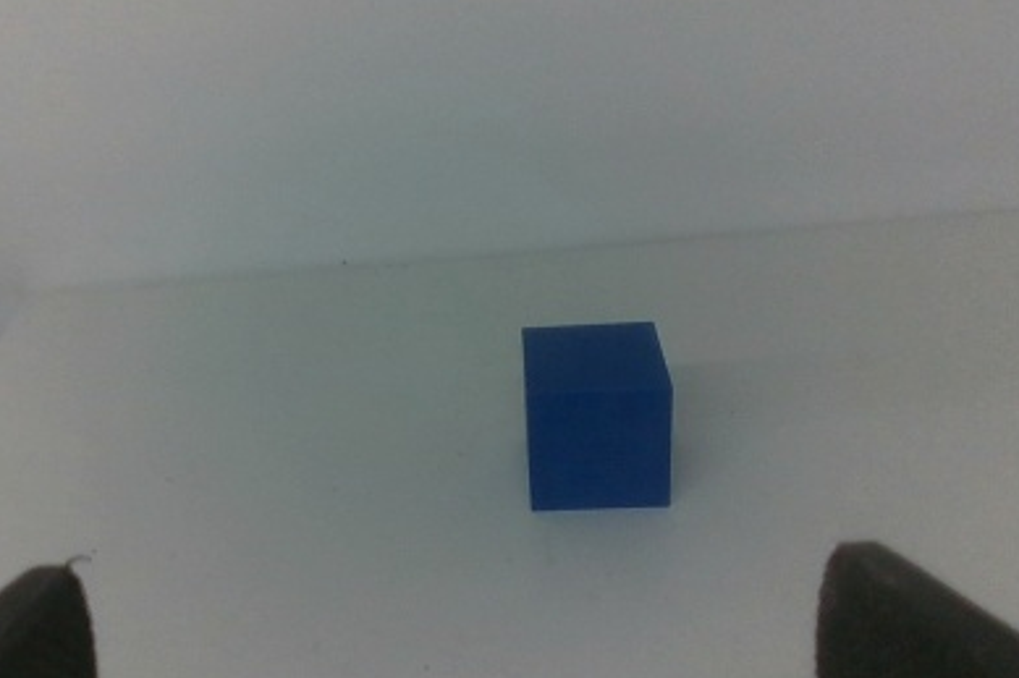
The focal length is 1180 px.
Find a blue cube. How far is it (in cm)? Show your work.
Location: (601, 380)
Edge pixels: (595, 324), (603, 505)
Size in pixels = √((603 - 595)² + (505 - 324)²) = 181 px
Actual size ≈ 6.6 cm
Depth = focal length · actual size / size in pixels = 1180 · 6.6 / 181 = 43.0 cm
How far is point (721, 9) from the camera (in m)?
0.580
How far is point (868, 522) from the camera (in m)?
0.410
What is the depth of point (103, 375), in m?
0.555
